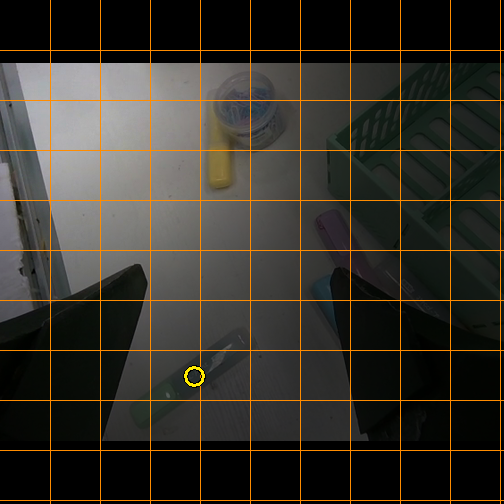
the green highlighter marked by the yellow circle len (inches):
4.7
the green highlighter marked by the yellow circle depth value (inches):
11.5
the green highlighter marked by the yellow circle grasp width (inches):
0.9
